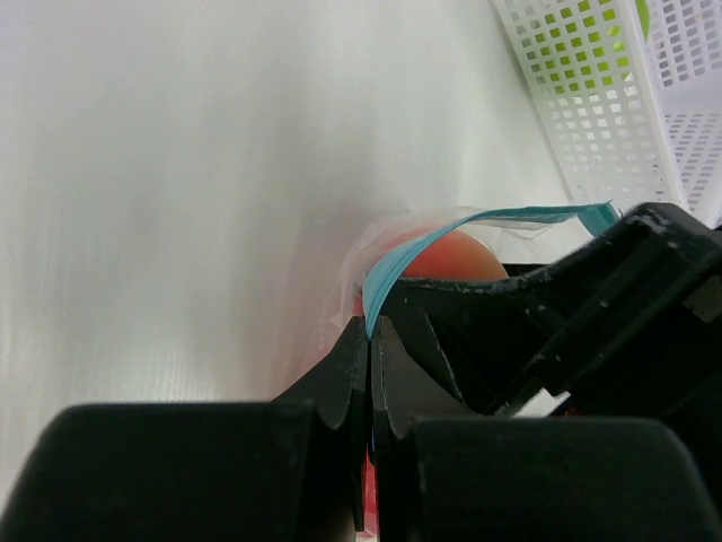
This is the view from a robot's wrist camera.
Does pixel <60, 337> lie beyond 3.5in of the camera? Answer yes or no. yes
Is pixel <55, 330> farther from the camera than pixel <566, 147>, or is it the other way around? pixel <566, 147>
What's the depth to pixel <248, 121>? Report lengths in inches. about 8.8in
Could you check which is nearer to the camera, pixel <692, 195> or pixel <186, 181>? pixel <186, 181>
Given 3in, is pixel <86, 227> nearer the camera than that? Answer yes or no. no
